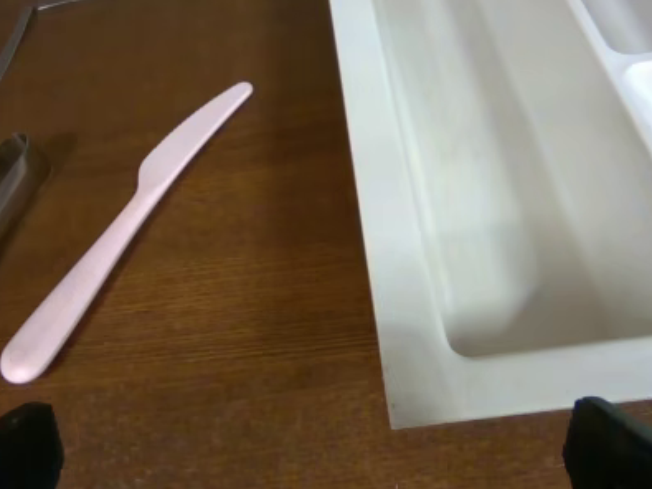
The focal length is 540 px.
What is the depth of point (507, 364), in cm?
14.8
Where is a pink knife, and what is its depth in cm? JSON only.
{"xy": [27, 356], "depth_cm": 21.5}
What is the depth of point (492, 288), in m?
0.201
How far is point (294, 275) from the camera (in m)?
0.219
